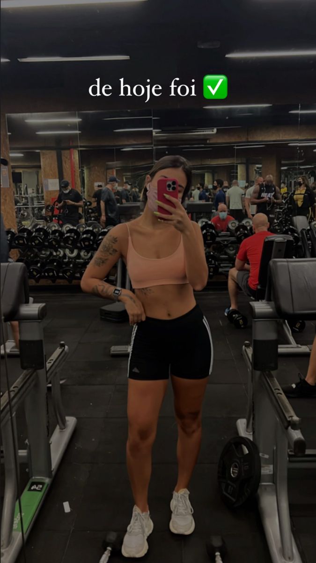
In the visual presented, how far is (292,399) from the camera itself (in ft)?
8.52

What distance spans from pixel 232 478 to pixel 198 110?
210 inches

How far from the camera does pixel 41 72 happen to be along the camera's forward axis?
5.71 m

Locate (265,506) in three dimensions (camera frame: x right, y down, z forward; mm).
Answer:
(418, 872, 1657)

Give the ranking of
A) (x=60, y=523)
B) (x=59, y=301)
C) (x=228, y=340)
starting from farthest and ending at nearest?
1. (x=59, y=301)
2. (x=228, y=340)
3. (x=60, y=523)

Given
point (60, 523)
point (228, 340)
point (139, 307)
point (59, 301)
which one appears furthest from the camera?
point (59, 301)

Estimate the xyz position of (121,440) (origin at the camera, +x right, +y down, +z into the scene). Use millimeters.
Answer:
(-189, 831, 2238)

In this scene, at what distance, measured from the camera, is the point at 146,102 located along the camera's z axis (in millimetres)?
5895

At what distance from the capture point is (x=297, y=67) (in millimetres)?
5773

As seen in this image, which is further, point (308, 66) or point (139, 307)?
point (308, 66)

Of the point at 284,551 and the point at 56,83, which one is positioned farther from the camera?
the point at 56,83

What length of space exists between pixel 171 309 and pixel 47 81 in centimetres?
545

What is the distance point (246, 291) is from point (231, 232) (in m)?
1.99

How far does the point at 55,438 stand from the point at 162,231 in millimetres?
1354

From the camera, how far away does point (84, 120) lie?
6.03 m

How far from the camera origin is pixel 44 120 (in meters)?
6.08

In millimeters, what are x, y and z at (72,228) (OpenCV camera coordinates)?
(-1091, -674, 5461)

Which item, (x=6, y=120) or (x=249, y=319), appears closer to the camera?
(x=249, y=319)

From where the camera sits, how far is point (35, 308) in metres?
1.71

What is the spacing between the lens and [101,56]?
532 centimetres

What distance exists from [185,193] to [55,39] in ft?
14.2

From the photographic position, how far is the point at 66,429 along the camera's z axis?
2.27 metres

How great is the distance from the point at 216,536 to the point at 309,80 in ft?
19.8
